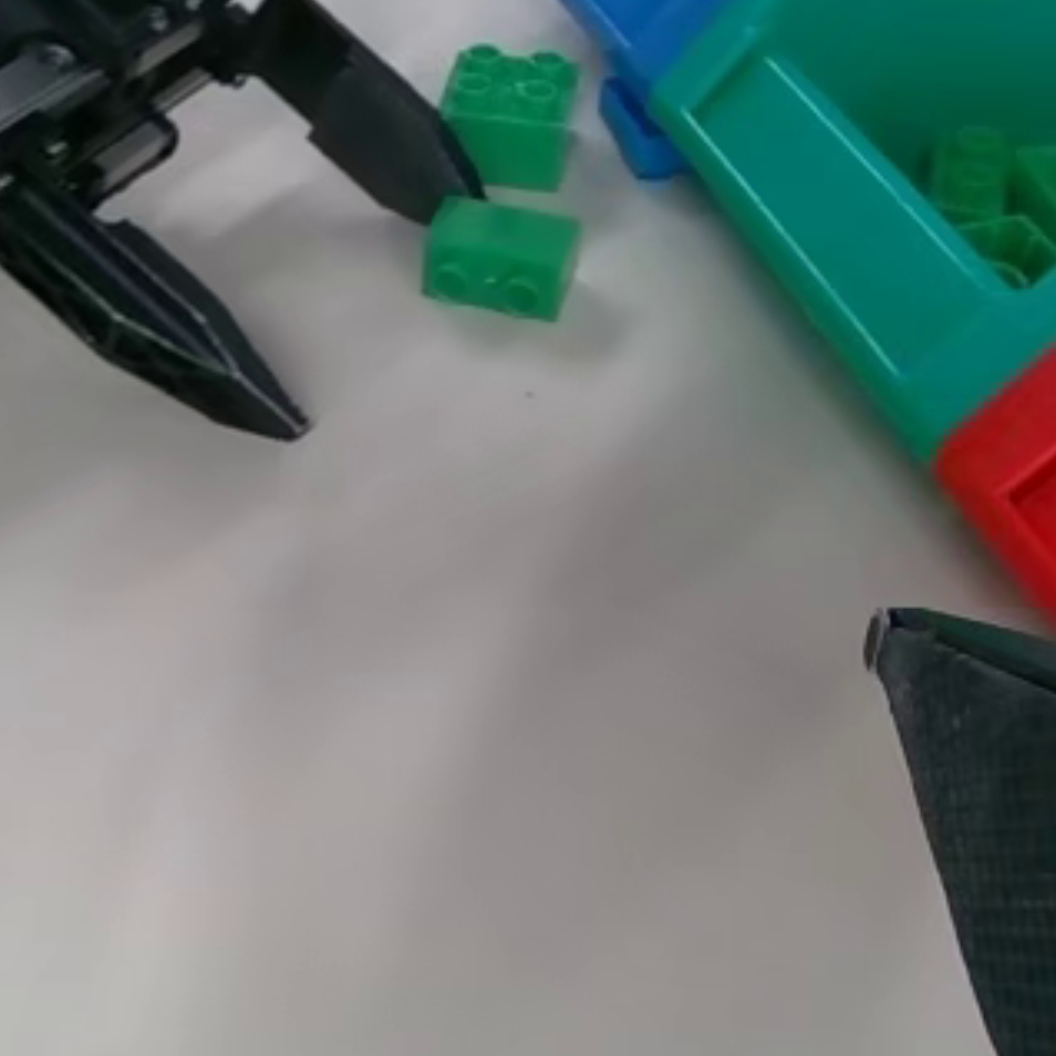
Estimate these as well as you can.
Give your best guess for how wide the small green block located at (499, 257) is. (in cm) Around 2.3 cm.
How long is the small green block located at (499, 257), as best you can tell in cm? Around 3.2 cm.
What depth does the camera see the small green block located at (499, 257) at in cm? Around 28.7 cm.
